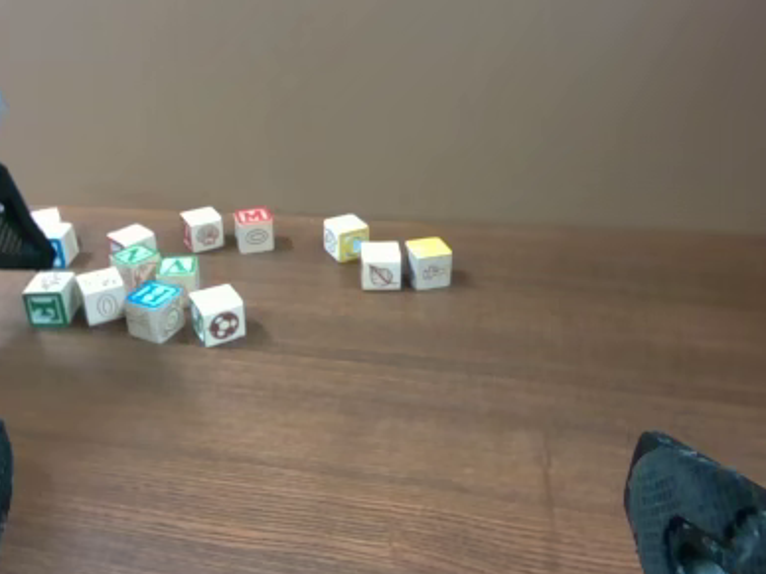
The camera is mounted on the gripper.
Report the depth value at the cubes located at [158, 300]. (Unit: meters) Roughly is fine. Leave out the unit. Answer: 0.45
Not the length, the width: how wide is the cubes located at [158, 300]? (Unit: meters) Roughly is fine. Leave out the unit. Answer: 0.04
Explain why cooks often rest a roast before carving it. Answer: Resting helps the meat hold on to its juices when it is cut.
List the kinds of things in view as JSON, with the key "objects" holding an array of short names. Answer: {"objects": ["toy letter blocks", "wooden surface", "plain wall", "dark gripper parts"]}
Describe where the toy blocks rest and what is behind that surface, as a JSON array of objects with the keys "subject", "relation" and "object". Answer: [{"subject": "toy blocks", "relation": "on", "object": "brown wooden surface"}, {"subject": "plain wall", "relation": "behind", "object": "brown wooden surface"}]
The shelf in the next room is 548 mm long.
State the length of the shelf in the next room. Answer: 548 mm
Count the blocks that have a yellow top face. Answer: One block
